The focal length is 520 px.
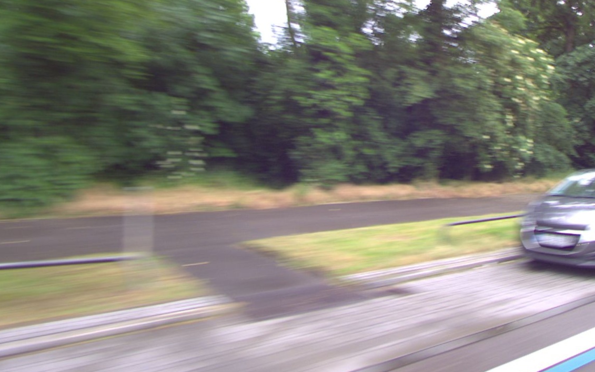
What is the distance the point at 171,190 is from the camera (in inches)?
492

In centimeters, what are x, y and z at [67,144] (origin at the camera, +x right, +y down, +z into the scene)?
(-446, -80, 1098)

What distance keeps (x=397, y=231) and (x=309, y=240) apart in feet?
5.55

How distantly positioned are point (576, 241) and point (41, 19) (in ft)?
32.0

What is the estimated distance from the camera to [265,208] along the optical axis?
479 inches

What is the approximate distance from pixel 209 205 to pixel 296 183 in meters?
2.46

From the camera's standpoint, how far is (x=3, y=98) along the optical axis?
1071cm

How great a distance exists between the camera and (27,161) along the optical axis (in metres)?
10.1

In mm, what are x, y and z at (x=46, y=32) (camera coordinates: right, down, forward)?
(-4063, -2438, 9102)

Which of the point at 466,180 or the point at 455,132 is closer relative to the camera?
the point at 455,132

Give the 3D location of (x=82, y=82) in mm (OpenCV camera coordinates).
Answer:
(-4060, -1930, 10619)

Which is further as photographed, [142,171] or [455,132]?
[455,132]

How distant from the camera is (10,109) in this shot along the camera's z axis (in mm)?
11165

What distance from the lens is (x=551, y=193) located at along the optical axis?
7544mm

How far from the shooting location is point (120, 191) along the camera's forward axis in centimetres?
1288

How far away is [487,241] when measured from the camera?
8405 millimetres

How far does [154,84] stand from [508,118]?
446 inches

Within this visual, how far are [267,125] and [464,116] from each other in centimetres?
754

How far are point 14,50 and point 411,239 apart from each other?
23.6 feet

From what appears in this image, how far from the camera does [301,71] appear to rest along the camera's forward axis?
46.1ft

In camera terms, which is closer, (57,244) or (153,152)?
(57,244)

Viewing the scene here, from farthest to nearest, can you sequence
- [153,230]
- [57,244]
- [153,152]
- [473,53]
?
[473,53] → [153,152] → [153,230] → [57,244]

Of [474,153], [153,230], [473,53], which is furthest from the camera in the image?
[474,153]
